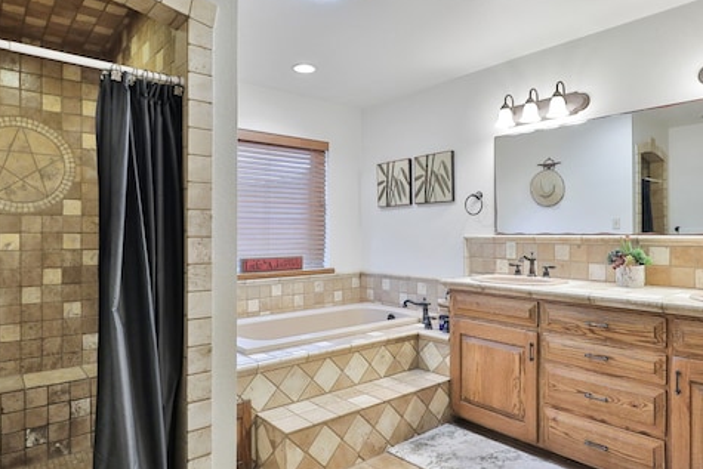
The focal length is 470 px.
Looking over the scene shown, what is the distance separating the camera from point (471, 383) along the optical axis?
2868mm

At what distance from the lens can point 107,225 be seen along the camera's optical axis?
1718mm

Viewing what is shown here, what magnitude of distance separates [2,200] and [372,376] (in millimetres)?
2335

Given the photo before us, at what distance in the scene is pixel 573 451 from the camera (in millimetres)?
2409

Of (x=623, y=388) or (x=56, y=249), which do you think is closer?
(x=623, y=388)

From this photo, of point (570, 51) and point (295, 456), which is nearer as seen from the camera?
point (295, 456)

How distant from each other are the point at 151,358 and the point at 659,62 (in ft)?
9.69

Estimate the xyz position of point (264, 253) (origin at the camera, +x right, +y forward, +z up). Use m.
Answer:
(-0.73, 3.94, -0.16)

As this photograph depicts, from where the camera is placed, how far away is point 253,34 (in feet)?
9.39

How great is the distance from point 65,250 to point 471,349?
2459 mm

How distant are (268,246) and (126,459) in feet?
7.89

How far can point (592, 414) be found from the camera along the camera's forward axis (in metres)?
2.34

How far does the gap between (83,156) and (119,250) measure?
58.0 inches

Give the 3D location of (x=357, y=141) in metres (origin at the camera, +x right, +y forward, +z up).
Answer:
(0.05, 4.54, 0.90)

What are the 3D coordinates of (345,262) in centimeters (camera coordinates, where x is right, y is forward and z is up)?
(-6, 446, -26)

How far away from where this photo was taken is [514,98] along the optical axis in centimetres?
333

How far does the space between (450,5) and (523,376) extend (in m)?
2.04

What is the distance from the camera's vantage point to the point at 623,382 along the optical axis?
2.23m

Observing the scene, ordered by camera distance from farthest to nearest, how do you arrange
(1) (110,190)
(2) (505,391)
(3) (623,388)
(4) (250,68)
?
(4) (250,68)
(2) (505,391)
(3) (623,388)
(1) (110,190)

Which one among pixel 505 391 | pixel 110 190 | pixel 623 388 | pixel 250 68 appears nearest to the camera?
pixel 110 190

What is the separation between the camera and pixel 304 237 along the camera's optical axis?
4.19 metres

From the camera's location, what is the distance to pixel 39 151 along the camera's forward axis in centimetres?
266

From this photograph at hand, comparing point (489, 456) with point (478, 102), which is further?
point (478, 102)
